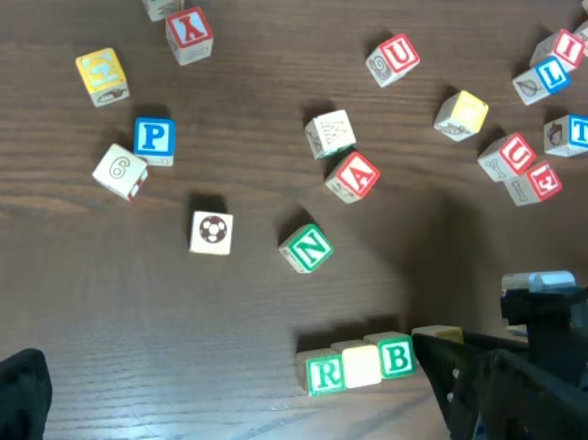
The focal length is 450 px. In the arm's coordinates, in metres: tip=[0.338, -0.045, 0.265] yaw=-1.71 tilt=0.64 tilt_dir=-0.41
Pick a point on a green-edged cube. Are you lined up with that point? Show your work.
Green-edged cube: pixel (306, 248)
Where the gripper would land if it went straight down: (190, 312)
Gap right in the image ≈ 0.088 m
Gap up in the image ≈ 0.052 m
Image right, in the arm's axes = (cos(yaw), sin(yaw)) = (cos(-1.71), sin(-1.71)) = (-0.139, -0.990)
Image up, in the arm's axes = (-sin(yaw), cos(yaw)) = (0.990, -0.139)
Move = gap right * image right + gap up * image up = 0.088 * (-0.139, -0.990) + 0.052 * (0.990, -0.139) = (0.039, -0.094) m
New position = tip + move = (0.338, -0.045) + (0.039, -0.094) = (0.377, -0.139) m
Length of the move = sqrt(0.039^2 + (-0.094)^2) = 0.102 m
Lined up (within 0.02 m)? 0.102 >= 0.02, so no
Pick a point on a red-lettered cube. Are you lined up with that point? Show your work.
Red-lettered cube: pixel (356, 175)
Where the gripper would land if it went straight down: (190, 312)
Gap right in the image ≈ 0.130 m
Gap up in the image ≈ 0.113 m
Image right, in the arm's axes = (cos(yaw), sin(yaw)) = (cos(-1.71), sin(-1.71)) = (-0.139, -0.990)
Image up, in the arm's axes = (-sin(yaw), cos(yaw)) = (0.990, -0.139)
Move = gap right * image right + gap up * image up = 0.130 * (-0.139, -0.990) + 0.113 * (0.990, -0.139) = (0.094, -0.144) m
New position = tip + move = (0.338, -0.045) + (0.094, -0.144) = (0.432, -0.189) m
Length of the move = sqrt(0.094^2 + (-0.144)^2) = 0.172 m
Lined up (within 0.02 m)? 0.172 >= 0.02, so no
